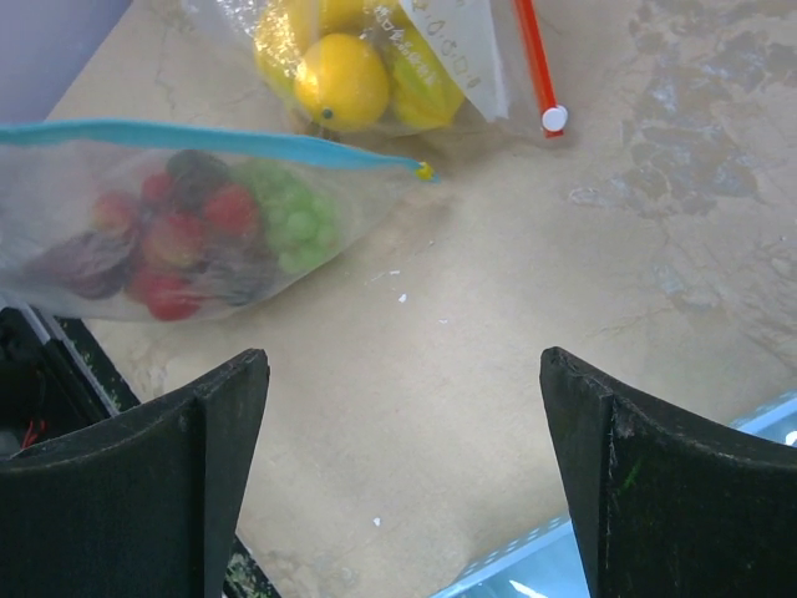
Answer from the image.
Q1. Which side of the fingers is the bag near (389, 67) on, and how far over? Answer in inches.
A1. Left by 0.4 in.

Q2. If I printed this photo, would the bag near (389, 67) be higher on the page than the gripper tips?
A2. Yes.

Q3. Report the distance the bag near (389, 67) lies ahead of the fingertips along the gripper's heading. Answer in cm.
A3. About 24.5 cm.

